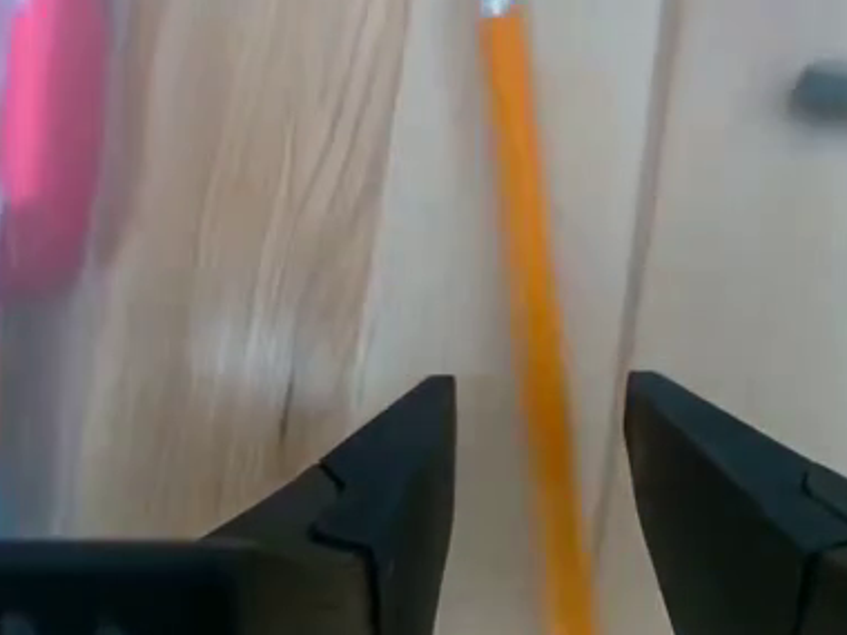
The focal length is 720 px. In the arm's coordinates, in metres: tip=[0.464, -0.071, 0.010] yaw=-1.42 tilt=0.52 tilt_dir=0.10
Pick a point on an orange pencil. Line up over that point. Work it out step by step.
Orange pencil: at (529, 299)
Where the gripper would land: (539, 409)
Offset right in the image ≈ -0.001 m
Offset up in the image ≈ 0.017 m
Image right, in the arm's axes = (cos(yaw), sin(yaw)) = (cos(-1.42), sin(-1.42)) = (0.150, -0.989)
Image up, in the arm's axes = (-sin(yaw), cos(yaw)) = (0.989, 0.150)
Move = offset right × image right + offset up × image up = -0.001 × (0.150, -0.989) + 0.017 × (0.989, 0.150) = (0.017, 0.004) m
New position = tip + move = (0.464, -0.071) + (0.017, 0.004) = (0.481, -0.067) m
Length of the move = √(0.017² + 0.004²) = 0.017 m
Lined up before the move (within 0.02 m)? 0.017 < 0.02, so yes
